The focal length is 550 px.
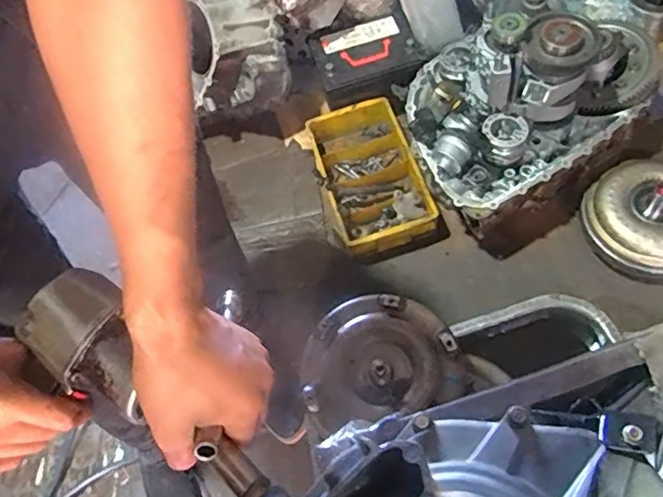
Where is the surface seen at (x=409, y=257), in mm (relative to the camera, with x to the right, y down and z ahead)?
(163, 18, 1136)

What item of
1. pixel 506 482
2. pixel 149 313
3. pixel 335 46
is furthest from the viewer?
pixel 335 46

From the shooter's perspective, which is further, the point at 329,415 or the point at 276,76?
the point at 276,76

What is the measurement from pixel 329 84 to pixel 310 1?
18.0 cm

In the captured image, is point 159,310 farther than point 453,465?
No

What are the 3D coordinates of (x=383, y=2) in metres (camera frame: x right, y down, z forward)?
(0.122, -0.578, 1.288)

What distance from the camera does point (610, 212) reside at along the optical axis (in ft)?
3.457

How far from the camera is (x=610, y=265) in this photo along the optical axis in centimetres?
108.6

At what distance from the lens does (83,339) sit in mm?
418

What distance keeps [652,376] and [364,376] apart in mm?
396

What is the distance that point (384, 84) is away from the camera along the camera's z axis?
4.100 ft

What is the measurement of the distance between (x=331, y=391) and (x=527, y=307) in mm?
377

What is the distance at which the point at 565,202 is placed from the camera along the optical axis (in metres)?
1.202

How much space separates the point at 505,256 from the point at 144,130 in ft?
3.099

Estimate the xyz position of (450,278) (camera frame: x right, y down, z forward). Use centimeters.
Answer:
(24.1, 6.0, 109.7)

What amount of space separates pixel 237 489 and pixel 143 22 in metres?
0.288

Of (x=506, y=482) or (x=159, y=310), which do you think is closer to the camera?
(x=159, y=310)

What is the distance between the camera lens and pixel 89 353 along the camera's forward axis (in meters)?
0.409

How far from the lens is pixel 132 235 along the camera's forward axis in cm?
34.0

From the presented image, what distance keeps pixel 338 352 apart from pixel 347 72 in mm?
688

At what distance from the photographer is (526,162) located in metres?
1.075

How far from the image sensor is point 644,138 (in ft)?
3.909

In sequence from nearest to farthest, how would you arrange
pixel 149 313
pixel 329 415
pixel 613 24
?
pixel 149 313, pixel 329 415, pixel 613 24
